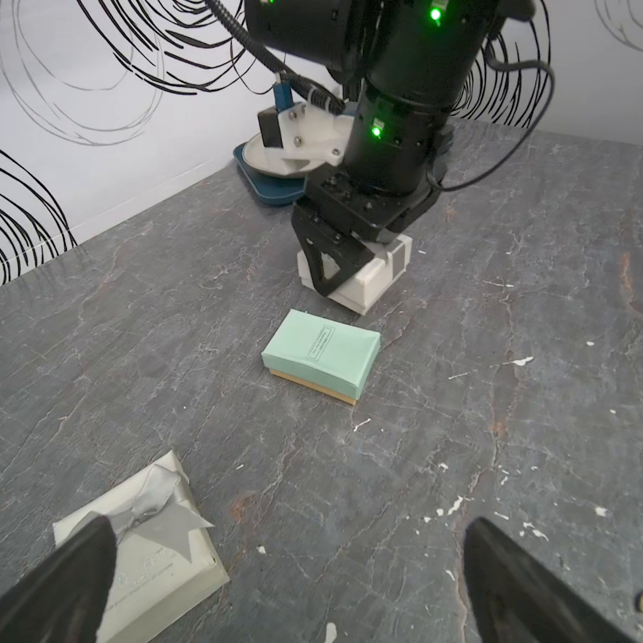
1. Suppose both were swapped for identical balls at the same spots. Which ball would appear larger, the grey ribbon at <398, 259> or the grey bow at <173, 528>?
The grey bow
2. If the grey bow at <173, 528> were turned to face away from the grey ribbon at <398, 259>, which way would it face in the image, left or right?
Left
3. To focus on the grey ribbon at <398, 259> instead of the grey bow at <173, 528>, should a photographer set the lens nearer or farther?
Farther
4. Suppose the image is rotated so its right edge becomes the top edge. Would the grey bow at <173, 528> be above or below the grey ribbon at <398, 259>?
Below
